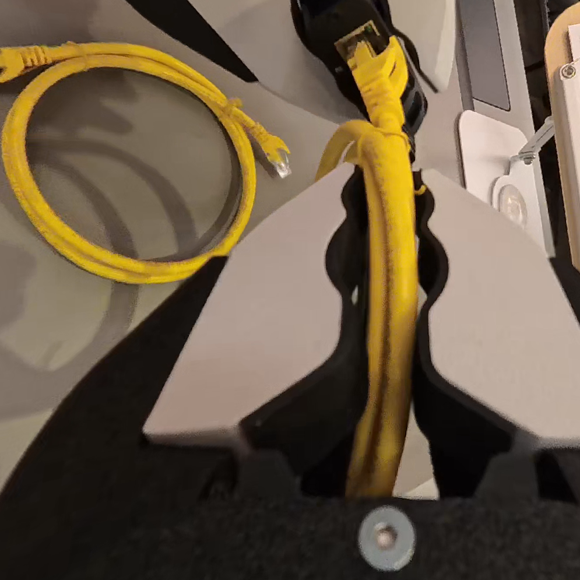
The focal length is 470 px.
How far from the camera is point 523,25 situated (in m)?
2.087

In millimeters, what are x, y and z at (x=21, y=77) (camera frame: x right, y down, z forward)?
(-125, -106, 245)

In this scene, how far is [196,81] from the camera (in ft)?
0.938

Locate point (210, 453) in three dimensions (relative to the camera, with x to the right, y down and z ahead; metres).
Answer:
(-0.009, 0.020, 0.069)

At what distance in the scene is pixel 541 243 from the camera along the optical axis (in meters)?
0.538

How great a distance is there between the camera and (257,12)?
0.445 ft

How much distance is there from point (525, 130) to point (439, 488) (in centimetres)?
45.1

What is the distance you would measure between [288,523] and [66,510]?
27 millimetres

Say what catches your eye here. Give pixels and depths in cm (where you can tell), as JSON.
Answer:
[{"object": "white stand", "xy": [498, 168], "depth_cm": 49.7}, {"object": "bundled yellow ethernet cord", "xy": [389, 290]}]

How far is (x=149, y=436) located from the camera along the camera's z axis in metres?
0.072

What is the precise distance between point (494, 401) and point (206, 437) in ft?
0.130

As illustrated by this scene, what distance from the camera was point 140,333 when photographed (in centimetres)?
8.6

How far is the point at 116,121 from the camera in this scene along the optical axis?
26.9 centimetres

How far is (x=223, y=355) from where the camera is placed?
8.0 cm
